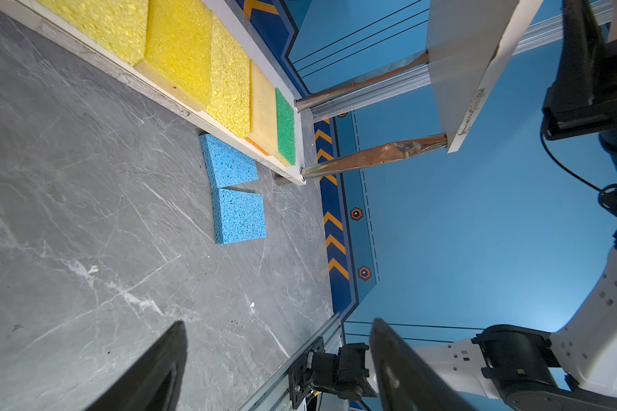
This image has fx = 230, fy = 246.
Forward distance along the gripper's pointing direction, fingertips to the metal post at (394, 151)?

Roughly 0.357 m

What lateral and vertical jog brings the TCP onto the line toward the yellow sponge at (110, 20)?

0.117 m left; 0.122 m up

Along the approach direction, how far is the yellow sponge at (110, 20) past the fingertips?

Roughly 0.140 m

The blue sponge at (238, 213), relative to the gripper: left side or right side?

Left

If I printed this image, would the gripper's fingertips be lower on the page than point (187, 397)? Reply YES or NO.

NO

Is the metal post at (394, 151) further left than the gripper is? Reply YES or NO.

NO

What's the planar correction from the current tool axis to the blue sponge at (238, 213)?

0.061 m left; 0.093 m down

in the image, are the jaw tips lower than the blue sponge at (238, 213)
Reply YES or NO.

YES

